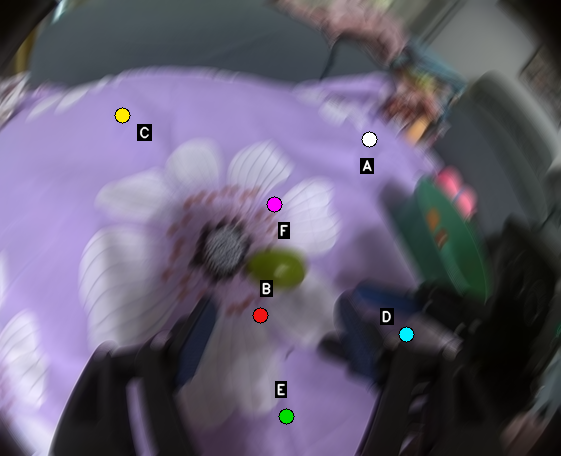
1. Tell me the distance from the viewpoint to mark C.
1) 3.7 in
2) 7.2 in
2
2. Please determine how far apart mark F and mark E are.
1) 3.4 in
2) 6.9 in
2
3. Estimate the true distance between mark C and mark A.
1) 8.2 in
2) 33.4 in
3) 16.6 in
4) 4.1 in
3
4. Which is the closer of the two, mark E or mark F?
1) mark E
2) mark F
1
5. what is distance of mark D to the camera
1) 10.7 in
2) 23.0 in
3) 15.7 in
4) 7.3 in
4
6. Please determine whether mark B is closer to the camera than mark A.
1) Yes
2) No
1
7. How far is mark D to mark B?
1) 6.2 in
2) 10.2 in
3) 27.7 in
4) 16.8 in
1
